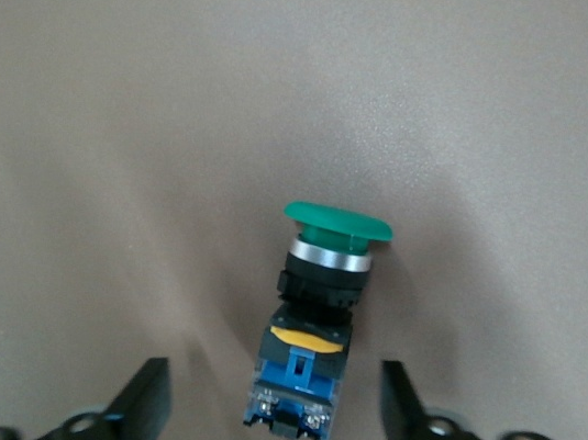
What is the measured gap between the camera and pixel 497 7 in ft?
0.506

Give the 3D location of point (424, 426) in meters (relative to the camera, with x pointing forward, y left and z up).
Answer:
(0.108, -0.034, -0.053)

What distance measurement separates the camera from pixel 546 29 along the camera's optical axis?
151 millimetres

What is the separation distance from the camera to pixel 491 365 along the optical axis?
0.524 ft

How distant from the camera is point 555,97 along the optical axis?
5.97 inches

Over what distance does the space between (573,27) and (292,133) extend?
10.9 cm

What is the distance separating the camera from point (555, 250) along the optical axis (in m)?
0.154

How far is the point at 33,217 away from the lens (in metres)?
0.196

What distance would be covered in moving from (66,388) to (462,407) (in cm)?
17.3

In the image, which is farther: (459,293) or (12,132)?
(12,132)

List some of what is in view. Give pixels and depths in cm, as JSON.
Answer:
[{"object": "button", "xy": [321, 307], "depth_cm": 14.4}]

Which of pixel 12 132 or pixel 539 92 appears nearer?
pixel 539 92

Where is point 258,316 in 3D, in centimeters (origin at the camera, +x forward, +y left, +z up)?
(17.7, 1.4, -4.0)

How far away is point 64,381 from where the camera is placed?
0.196m

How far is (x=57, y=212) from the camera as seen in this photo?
0.633ft

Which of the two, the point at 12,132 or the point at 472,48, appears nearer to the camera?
the point at 472,48

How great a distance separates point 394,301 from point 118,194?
0.411 ft

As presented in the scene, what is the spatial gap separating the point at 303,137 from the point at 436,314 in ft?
0.285
